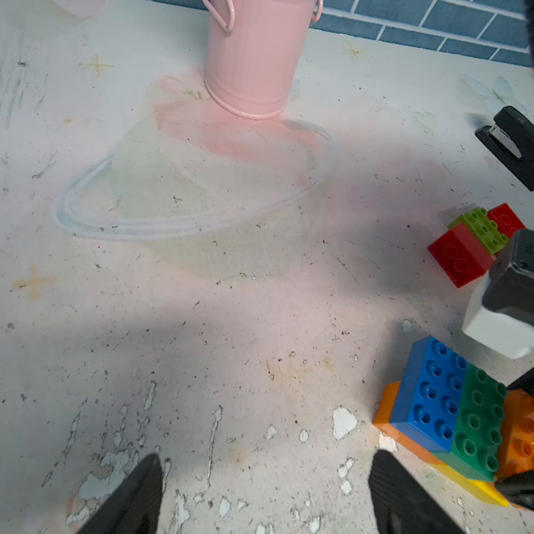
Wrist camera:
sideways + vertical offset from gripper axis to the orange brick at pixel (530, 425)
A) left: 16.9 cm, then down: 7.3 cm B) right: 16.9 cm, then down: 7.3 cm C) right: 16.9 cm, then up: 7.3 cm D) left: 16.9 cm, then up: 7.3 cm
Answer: B)
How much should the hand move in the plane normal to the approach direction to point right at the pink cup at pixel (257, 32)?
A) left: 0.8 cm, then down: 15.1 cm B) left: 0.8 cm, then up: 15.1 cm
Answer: B)
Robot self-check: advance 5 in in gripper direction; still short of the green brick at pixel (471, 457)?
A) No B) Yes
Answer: A)
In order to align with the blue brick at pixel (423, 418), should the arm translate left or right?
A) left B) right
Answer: B)
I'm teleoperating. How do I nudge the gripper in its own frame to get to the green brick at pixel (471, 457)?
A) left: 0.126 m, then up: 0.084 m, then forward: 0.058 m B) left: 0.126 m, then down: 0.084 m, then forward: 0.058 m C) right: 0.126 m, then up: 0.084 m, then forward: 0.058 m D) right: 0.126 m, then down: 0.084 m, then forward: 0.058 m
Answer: D)
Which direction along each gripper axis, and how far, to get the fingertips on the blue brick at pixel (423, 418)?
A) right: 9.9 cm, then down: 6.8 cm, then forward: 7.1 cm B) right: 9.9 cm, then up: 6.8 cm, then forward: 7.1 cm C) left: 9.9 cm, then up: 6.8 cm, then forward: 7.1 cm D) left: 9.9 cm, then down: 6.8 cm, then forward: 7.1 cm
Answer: A)
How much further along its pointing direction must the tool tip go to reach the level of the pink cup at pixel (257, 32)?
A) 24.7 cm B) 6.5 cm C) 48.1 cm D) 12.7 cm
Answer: A)
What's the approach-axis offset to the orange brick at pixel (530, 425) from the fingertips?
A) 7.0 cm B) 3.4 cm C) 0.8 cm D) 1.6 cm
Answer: A)
